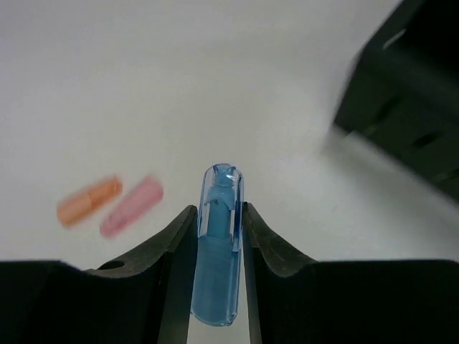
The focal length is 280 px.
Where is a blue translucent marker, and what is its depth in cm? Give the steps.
Location: (219, 244)
Endpoints: (213, 325), (225, 163)
Apparent size = sqrt((225 - 213)**2 + (325 - 163)**2) = 162 px
True size ~ 8.1 cm
Depth = focal length * true size / apparent size = 280 * 8.1 / 162 = 14.0 cm
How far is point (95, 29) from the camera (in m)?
0.35
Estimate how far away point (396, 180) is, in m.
0.26
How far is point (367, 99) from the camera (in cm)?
20.5
